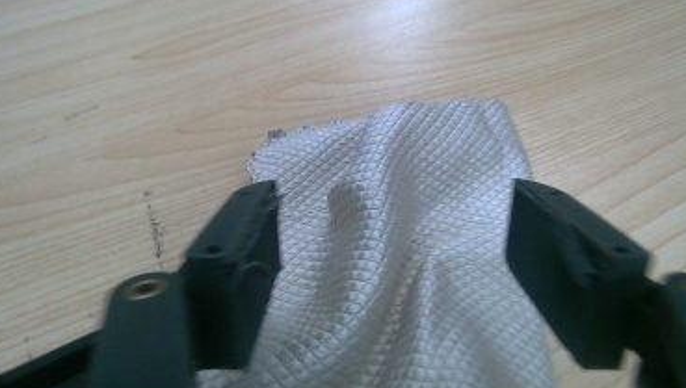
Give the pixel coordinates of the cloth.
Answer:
(422, 138)

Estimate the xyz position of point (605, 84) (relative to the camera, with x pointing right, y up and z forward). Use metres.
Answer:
(0.123, 0.051, 0.183)

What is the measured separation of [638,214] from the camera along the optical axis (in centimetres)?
14.8

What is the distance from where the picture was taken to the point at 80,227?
0.487 ft

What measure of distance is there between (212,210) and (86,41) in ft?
0.414

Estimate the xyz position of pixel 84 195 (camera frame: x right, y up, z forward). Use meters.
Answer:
(-0.099, -0.001, 0.155)

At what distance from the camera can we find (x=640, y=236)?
143mm

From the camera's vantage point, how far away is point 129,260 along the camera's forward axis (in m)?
0.141

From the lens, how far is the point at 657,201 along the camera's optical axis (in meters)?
0.151

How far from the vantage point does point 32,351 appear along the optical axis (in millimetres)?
126

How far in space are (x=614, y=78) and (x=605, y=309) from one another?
0.537ft

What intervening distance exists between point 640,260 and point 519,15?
0.611ft

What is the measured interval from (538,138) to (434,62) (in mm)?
61

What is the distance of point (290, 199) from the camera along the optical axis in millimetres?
145

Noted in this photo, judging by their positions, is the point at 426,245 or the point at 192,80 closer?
the point at 426,245

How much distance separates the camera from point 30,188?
15.7cm
